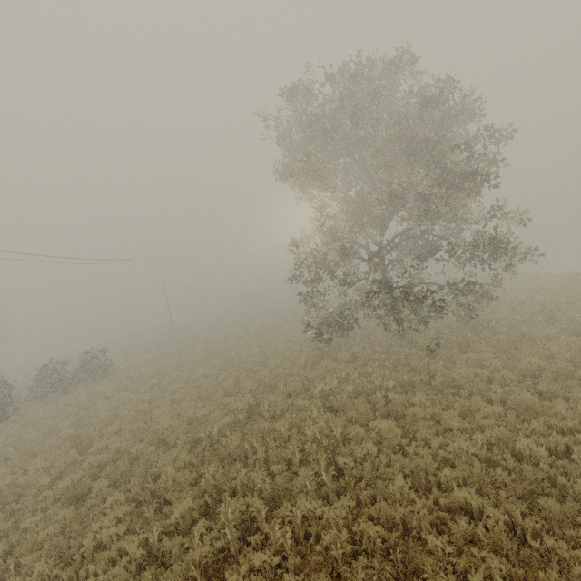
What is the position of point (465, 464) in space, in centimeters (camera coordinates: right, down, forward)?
(373, 371, 620)

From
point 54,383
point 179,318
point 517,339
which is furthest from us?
point 179,318

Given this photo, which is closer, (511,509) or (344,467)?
(511,509)

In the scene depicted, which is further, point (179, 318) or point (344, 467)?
point (179, 318)

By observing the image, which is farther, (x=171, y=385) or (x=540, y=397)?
(x=171, y=385)

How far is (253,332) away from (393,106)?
21.3m

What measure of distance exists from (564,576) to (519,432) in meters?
3.02

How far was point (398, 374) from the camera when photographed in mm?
12070

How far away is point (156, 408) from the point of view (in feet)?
46.9

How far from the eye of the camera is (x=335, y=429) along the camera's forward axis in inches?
340

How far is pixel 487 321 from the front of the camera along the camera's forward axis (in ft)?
50.3

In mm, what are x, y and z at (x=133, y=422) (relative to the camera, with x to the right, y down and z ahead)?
(-6890, 5811, 12781)

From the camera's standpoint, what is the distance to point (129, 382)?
20125 millimetres

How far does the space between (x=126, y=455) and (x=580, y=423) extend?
1380 cm

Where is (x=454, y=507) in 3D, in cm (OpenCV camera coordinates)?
(327, 434, 579)

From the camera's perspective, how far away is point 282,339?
23.4m

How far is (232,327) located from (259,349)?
50.5ft

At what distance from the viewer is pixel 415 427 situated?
8062mm

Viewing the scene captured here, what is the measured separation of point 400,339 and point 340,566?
12593mm

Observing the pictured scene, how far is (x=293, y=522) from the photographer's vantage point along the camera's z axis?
19.4ft

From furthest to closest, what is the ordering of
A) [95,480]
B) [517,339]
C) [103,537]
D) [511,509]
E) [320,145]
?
[320,145], [517,339], [95,480], [103,537], [511,509]
